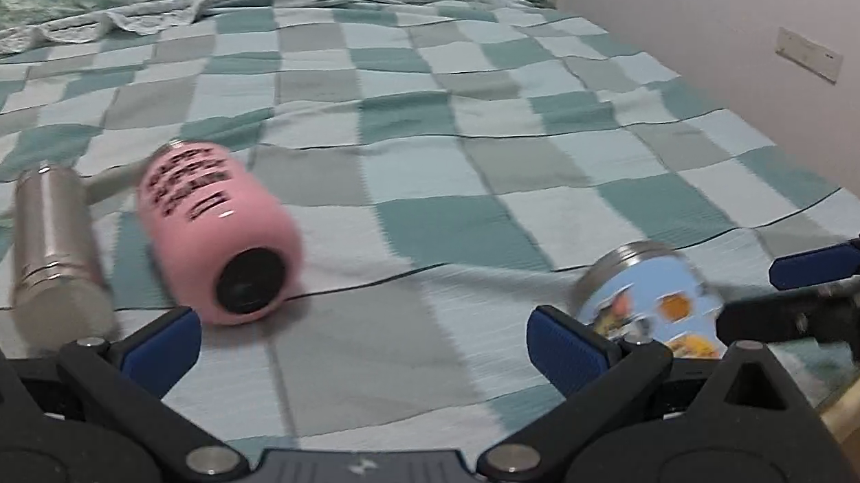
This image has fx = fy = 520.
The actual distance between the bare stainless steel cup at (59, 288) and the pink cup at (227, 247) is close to 9.9 centimeters.
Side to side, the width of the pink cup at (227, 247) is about 7.8 centimeters.
